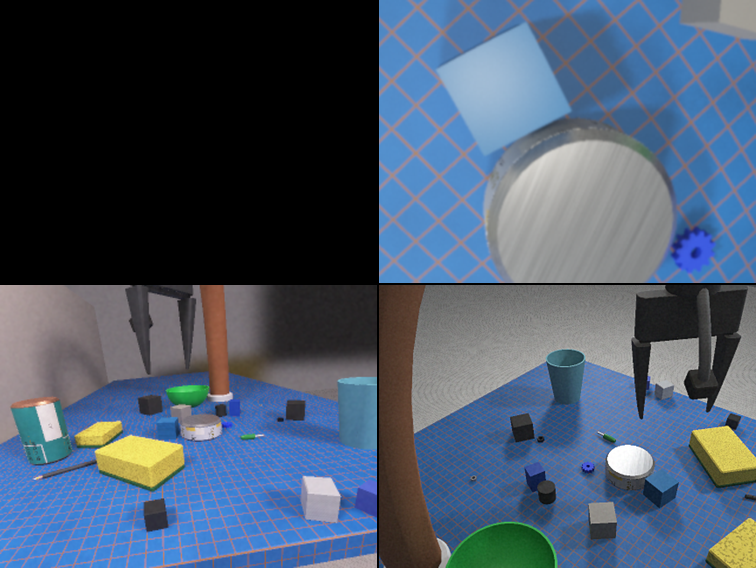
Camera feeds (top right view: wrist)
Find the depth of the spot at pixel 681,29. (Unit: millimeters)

about 225 millimeters

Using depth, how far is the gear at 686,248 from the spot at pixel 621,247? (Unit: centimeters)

about 5.7 centimeters

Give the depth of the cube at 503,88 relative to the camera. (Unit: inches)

about 6.9 inches

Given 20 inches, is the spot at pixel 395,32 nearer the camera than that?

yes

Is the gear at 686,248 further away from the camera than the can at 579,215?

yes

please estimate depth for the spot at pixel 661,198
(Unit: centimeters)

about 20.1 centimeters

